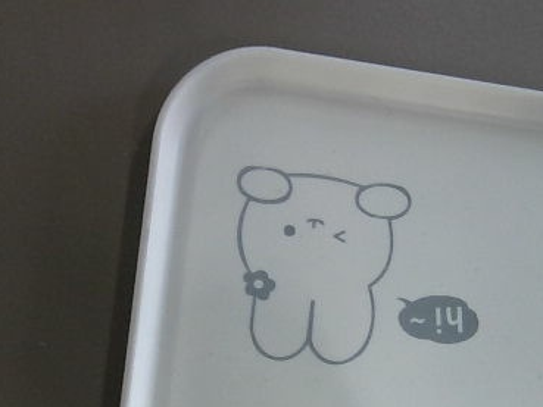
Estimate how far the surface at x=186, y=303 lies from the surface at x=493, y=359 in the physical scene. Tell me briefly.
It's about 108 millimeters.

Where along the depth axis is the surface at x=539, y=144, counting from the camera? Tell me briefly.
That's 252 millimeters.

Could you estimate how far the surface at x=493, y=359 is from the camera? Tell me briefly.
Depth: 238 millimeters.

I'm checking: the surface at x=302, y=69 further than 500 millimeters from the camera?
no

